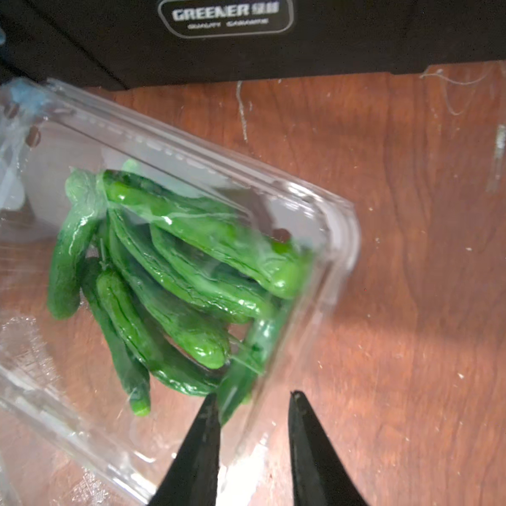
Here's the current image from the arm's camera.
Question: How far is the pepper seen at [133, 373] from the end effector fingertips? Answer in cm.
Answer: Distance from the claw tips to the pepper seen at [133, 373] is estimated at 8.5 cm.

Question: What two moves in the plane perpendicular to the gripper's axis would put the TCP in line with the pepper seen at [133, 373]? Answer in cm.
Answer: The sideways and vertical offset from the gripper's axis to the pepper seen at [133, 373] is 6.7 cm left and 3.0 cm down.

